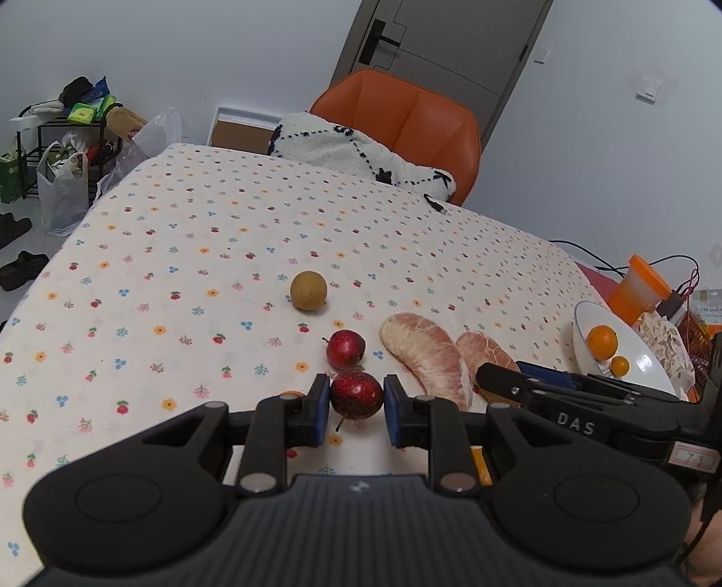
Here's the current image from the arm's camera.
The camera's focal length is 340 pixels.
1. If I'm looking through this camera, how far away is the tablecloth at pixel <224, 270> in mm? Leave out the unit.
232
2. From the camera's point of view, is pixel <210, 384> or pixel <511, 34> farther away?
pixel <511, 34>
3. Determine whether pixel <253, 288> or pixel <329, 441> is closer to the camera.
pixel <329, 441>
4. Tell me which of pixel <199, 238> and pixel <230, 544> sits nearer to the lens.
pixel <230, 544>
5. From this vantage point, how far off is pixel <479, 209> in mm? Leave out the unit.
1640
6. Estimate, in the real 3D scene, the distance from pixel <210, 384> to the tablecloth at pixel <224, 270>. Use mm. Leave out the unit.
96
